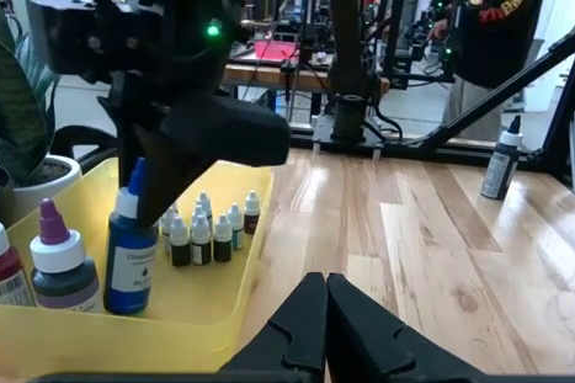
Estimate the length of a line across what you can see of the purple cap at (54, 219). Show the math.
Actual span ≈ 2.2 cm
Edges: (54, 206), (54, 244)
Span in pixels = 244 - 206 = 38 px
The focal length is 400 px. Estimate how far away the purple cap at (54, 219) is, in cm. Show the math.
Distance from the camera = focal length * actual span / span in pixels = 400 * 2.2 / 38 = 23.2 cm
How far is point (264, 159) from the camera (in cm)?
21.7
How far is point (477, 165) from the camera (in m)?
0.718
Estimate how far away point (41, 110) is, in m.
0.354
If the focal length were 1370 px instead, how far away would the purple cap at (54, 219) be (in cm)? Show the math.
Distance from the camera = focal length * actual span / span in pixels = 1370 * 2.2 / 38 = 79.3 cm
